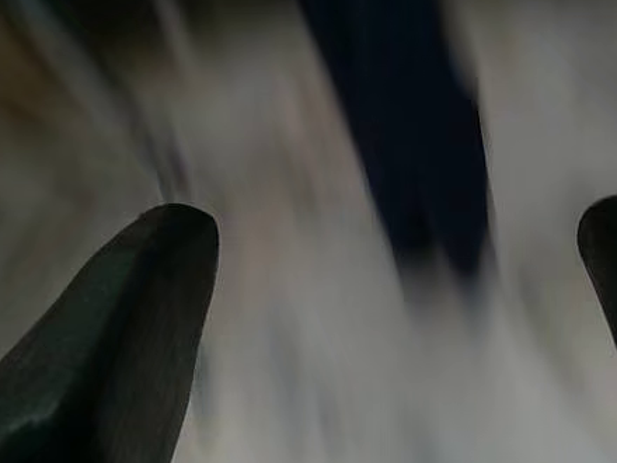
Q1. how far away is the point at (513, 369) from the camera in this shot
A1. Around 72.7 cm.

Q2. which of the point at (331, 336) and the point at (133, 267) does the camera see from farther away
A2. That's the point at (331, 336).

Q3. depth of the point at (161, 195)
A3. Maybe 110.4 cm.

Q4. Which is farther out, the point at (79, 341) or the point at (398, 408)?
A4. The farther one is the point at (398, 408).

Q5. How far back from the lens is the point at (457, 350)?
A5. I'd estimate 76.0 cm.

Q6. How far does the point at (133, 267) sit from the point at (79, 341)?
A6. Estimated: 1.4 cm.

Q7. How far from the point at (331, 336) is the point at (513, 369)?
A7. Around 25.4 cm.

